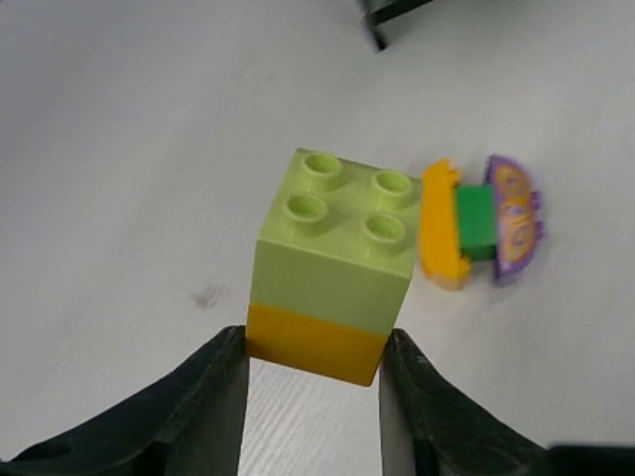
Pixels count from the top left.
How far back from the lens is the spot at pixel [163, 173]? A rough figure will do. Somewhere near 0.37 metres.
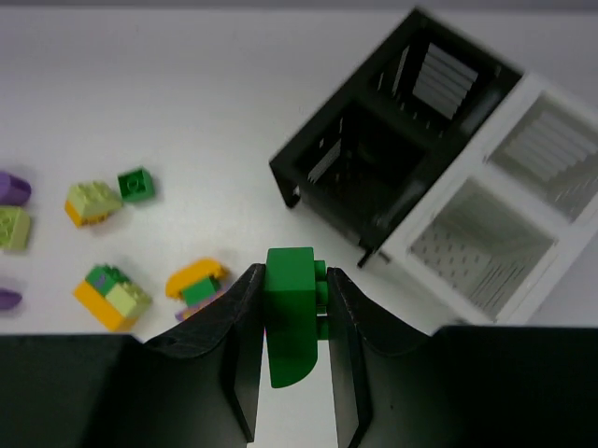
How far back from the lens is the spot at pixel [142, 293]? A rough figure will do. Somewhere near 0.39 metres.
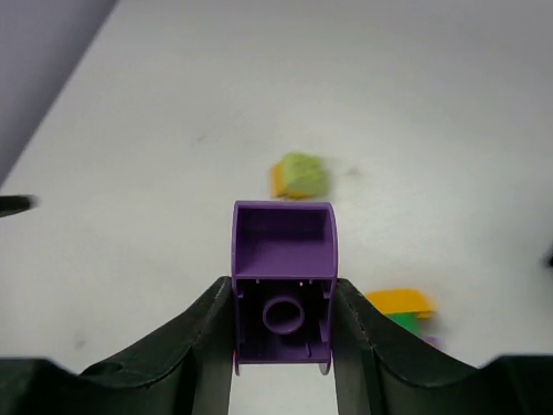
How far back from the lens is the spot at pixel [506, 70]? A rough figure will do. Somewhere near 0.41 metres.
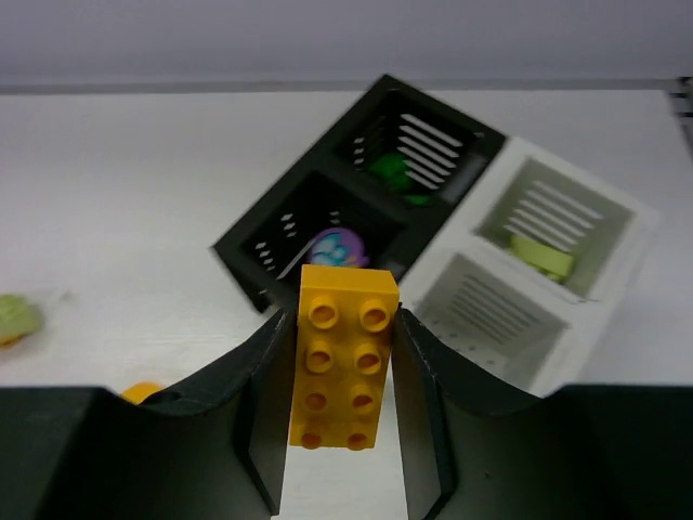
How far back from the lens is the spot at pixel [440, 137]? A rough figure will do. Somewhere near 0.32 metres.
